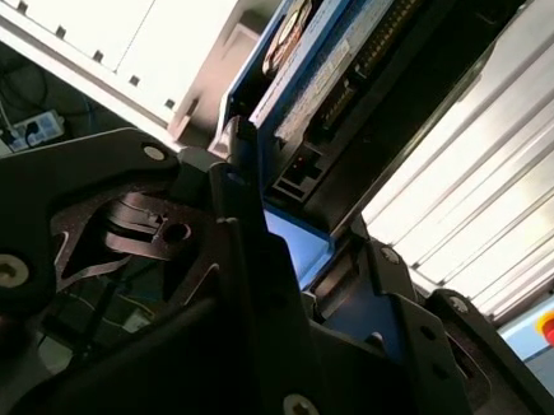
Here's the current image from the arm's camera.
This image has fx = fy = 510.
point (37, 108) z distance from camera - 129 cm
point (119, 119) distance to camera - 131 cm
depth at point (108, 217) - 10 cm
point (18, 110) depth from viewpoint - 129 cm
